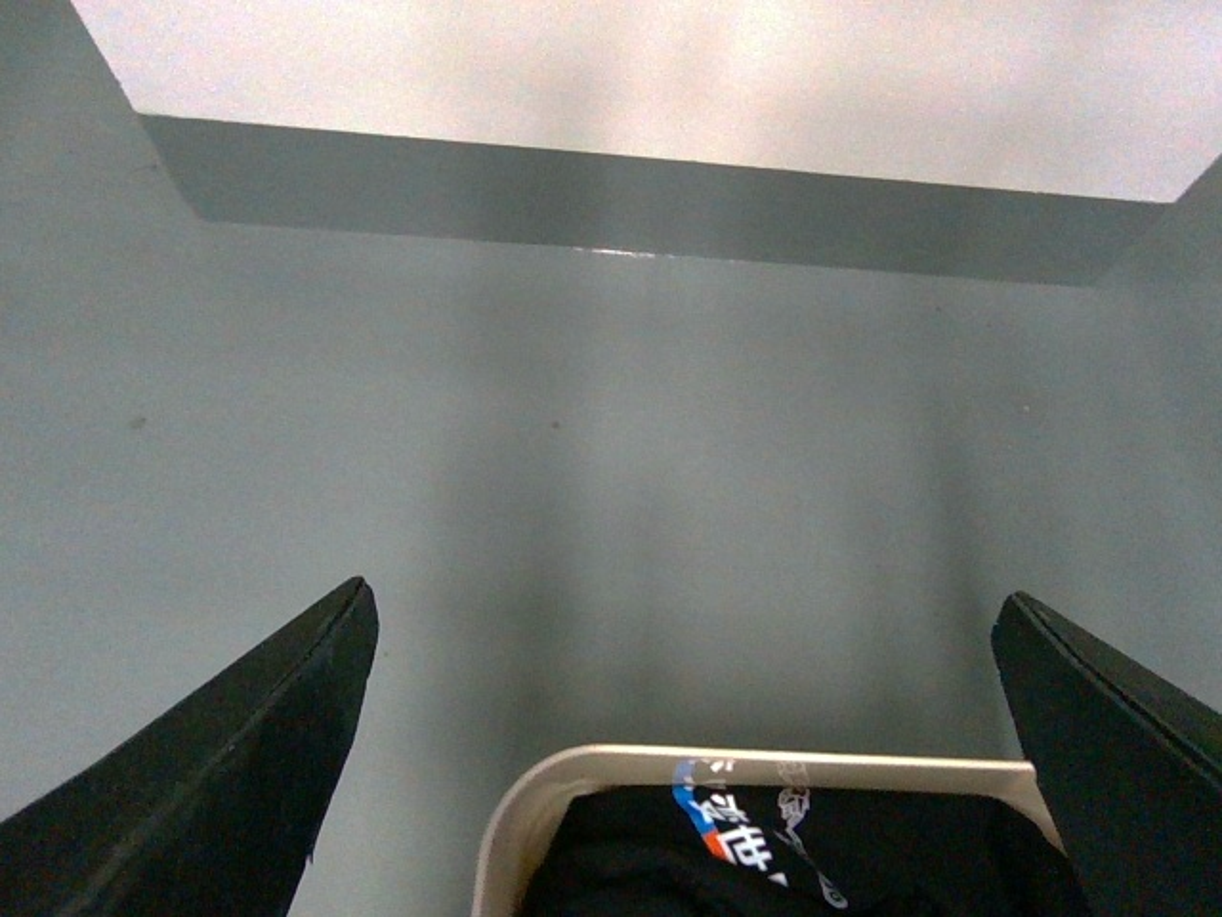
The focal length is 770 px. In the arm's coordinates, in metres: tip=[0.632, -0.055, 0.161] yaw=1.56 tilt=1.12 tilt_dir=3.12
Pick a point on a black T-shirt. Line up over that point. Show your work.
Black T-shirt: pixel (802, 860)
Going straight down, the gripper lands at: (588, 893)
Gap right in the picture: about 0.125 m
Gap up in the picture: about 0.019 m
Picture right, in the arm's axes = (cos(yaw), sin(yaw)) = (cos(1.56), sin(1.56)) = (0.011, 1.000)
Picture up, in the arm's axes = (-sin(yaw), cos(yaw)) = (-1.000, 0.011)
Move = gap right * picture right + gap up * picture up = 0.125 * (0.011, 1.000) + 0.019 * (-1.000, 0.011) = (-0.018, 0.125) m
New position = tip + move = (0.632, -0.055) + (-0.018, 0.125) = (0.614, 0.070) m
Distance to move = sqrt((-0.018)^2 + 0.125^2) = 0.126 m
Lined up before moving (within 0.02 m)? 0.126 >= 0.02, so no
